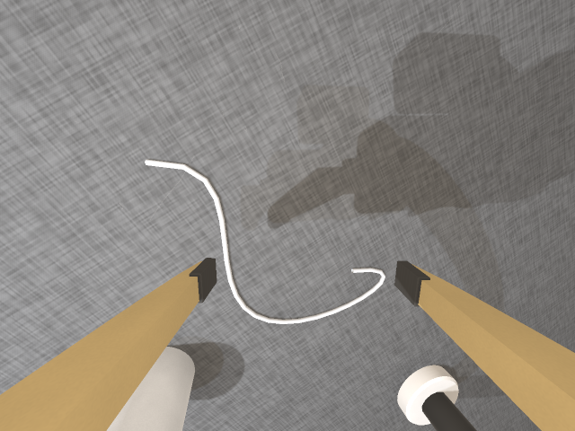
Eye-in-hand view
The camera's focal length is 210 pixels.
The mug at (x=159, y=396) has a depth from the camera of 16.8 centimeters.
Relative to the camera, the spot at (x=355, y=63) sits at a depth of 18.1 centimeters.
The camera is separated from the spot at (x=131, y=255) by 18.1 centimeters.
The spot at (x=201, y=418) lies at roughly 24.1 centimeters from the camera.
